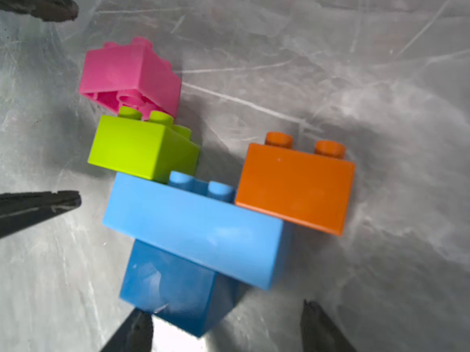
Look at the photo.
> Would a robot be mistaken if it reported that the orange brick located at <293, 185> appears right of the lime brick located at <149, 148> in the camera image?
no
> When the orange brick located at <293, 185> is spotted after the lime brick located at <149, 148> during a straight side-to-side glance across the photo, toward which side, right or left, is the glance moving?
right
